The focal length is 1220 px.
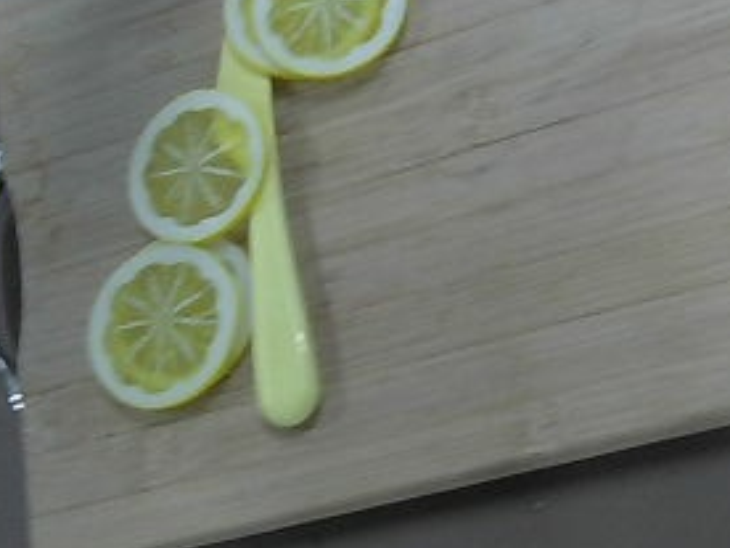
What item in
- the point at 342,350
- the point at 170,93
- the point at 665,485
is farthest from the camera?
the point at 170,93

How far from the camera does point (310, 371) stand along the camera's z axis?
0.41m

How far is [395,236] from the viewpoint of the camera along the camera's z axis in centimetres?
42.0

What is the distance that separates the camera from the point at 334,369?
41.3 cm

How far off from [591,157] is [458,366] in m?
0.08

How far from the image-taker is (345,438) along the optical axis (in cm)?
40.5

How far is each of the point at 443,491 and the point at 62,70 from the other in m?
0.23

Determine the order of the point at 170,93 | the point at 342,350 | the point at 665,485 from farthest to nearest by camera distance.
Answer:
the point at 170,93 > the point at 342,350 > the point at 665,485

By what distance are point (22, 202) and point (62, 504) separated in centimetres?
11.9

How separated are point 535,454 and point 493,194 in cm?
8.9

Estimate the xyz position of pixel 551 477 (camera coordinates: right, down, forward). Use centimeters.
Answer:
(6.1, 6.7, 39.6)

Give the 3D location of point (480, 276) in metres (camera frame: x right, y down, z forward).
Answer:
(0.038, 0.001, 0.406)

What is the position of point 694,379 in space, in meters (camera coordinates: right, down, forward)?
(0.102, 0.033, 0.375)

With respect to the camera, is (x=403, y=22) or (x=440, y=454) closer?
(x=440, y=454)

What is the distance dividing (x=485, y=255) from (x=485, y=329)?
25mm

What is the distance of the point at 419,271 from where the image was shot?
16.28 inches

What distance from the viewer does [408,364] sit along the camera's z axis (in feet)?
1.33

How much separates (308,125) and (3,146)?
128 mm

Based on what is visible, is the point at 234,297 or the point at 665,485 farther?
the point at 234,297

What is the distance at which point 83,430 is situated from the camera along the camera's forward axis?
0.44 metres

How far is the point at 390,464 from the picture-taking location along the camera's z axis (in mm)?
398

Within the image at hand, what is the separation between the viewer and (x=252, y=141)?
0.43m
